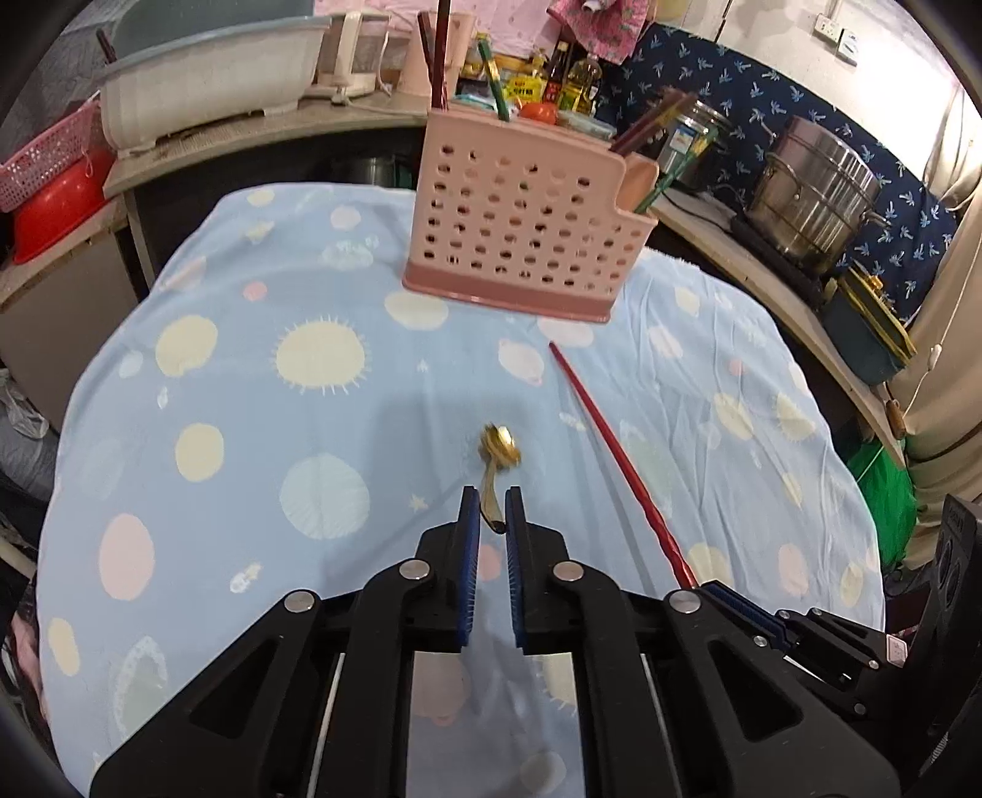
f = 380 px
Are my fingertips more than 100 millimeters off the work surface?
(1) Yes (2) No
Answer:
(2) No
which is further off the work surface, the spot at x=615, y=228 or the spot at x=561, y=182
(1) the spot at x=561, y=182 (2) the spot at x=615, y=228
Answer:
(1) the spot at x=561, y=182
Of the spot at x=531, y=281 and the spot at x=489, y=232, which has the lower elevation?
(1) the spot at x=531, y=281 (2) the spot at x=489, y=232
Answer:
(1) the spot at x=531, y=281
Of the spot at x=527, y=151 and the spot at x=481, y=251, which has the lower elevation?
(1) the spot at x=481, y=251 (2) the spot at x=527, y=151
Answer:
(1) the spot at x=481, y=251
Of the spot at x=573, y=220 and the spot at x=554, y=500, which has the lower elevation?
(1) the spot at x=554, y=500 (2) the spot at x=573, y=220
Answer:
(1) the spot at x=554, y=500
